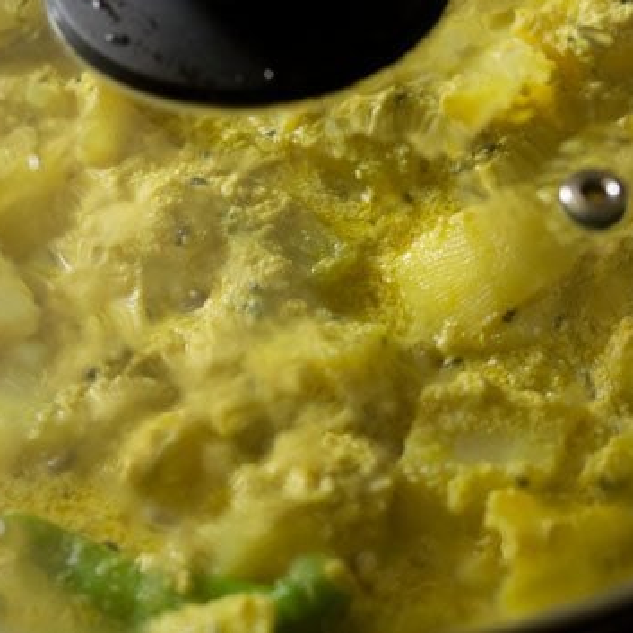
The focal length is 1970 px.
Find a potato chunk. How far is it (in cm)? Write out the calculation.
Position in the image: (481, 264)
Edge pixels: (406, 303), (553, 228)
Size in the image = sqrt((553 - 406)**2 + (303 - 228)**2) = 165 px
Physical size ~ 2.6 cm
Distance = focal length * physical size / size in the image = 1970 * 2.6 / 165 = 31.0 cm
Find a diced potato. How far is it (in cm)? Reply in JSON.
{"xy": [569, 547], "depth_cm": 28.2}
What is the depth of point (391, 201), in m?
0.327
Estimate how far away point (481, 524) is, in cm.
29.6
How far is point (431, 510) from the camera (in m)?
0.297
